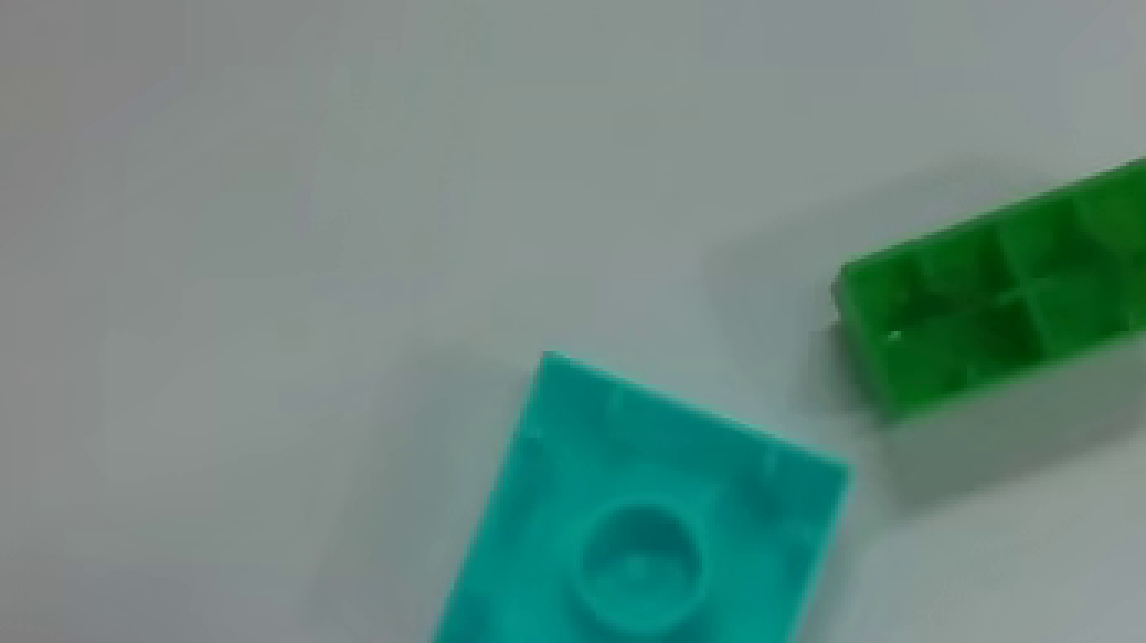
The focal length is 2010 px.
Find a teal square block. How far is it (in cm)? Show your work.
Position in the image: (647, 551)
Opposite edges: (488, 506), (798, 624)
Apparent size = √((798 − 488)² + (624 − 506)²) = 332 px
True size ≈ 3.2 cm
Distance = focal length × true size ÷ apparent size = 2010 × 3.2 ÷ 332 = 19.4 cm
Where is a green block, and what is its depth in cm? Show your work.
Position in the image: (1081, 270)
Opposite edges: (994, 214), (1049, 367)
Apparent size = √((1049 − 994)² + (367 − 214)²) = 163 px
True size ≈ 1.5 cm
Distance = focal length × true size ÷ apparent size = 2010 × 1.5 ÷ 163 = 18.5 cm
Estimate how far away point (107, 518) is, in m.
0.203
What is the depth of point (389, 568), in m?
0.202
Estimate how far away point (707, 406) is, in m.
0.204
